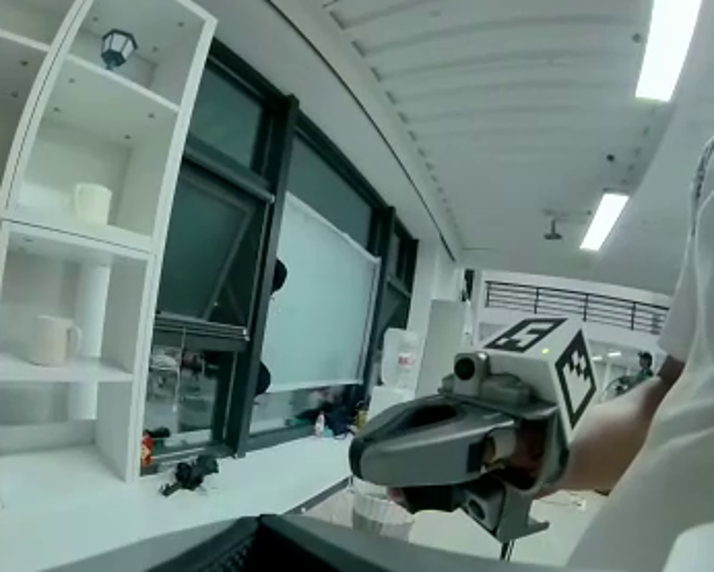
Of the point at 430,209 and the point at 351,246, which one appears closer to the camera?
the point at 351,246

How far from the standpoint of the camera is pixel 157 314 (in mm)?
1120

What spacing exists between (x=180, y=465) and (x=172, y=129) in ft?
4.197

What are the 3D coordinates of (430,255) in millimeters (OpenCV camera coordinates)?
(917, -394, 4180)

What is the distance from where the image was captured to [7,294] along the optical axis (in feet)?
1.377

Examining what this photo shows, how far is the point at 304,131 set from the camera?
84.80 inches

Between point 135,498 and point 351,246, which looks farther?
point 351,246

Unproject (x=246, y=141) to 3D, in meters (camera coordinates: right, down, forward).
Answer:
(-0.585, -0.871, 1.748)

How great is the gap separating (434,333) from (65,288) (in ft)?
12.230

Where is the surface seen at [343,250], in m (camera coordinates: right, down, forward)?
(-0.106, -0.291, 2.688)

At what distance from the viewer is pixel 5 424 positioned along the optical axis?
346mm

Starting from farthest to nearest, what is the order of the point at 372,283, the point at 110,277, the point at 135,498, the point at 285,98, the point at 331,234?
1. the point at 372,283
2. the point at 331,234
3. the point at 285,98
4. the point at 110,277
5. the point at 135,498

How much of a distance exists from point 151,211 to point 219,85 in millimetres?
1418

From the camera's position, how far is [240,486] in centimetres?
121.0

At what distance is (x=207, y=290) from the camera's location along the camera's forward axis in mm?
1438

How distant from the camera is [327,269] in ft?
8.060

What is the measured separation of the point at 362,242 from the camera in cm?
311.5

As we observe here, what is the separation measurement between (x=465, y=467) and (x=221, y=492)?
4.573 feet

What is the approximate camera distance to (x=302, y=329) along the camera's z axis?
220.1 centimetres

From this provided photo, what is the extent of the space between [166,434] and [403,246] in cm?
347.2

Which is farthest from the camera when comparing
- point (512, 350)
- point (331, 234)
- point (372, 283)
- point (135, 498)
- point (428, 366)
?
point (428, 366)

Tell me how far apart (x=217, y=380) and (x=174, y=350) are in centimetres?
37.3

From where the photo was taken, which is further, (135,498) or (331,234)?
(331,234)
